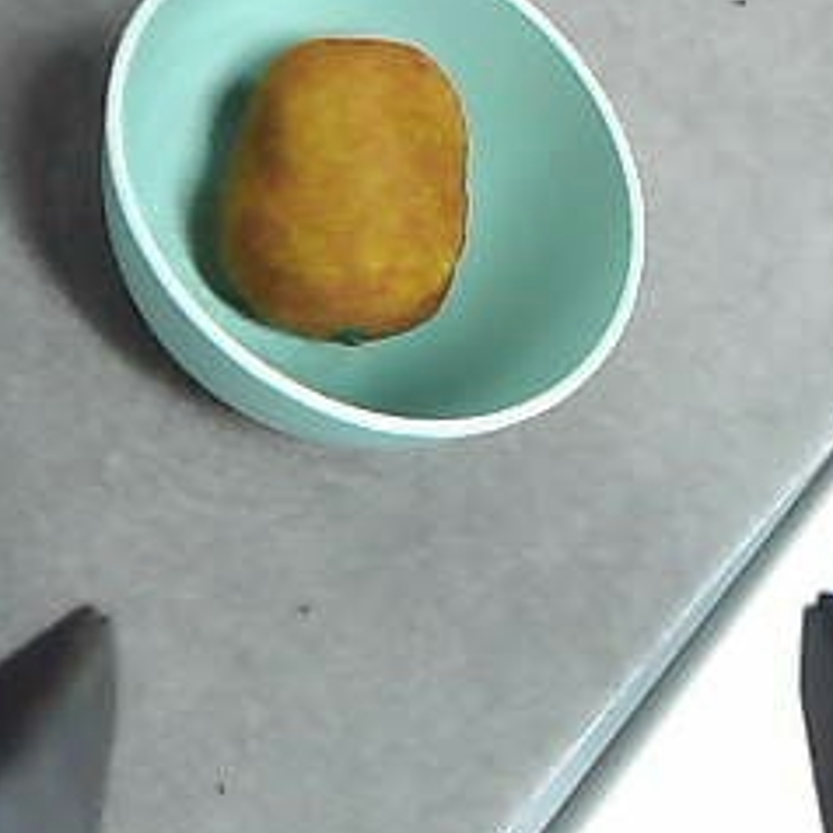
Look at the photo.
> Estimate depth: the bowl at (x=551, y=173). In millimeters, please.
About 376mm.
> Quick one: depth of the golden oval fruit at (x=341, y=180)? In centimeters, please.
Depth: 33.6cm.
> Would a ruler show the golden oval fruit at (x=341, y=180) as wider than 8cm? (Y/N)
N.
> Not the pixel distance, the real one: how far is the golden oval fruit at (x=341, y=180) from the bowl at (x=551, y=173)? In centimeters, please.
Best guess: 6.2cm.
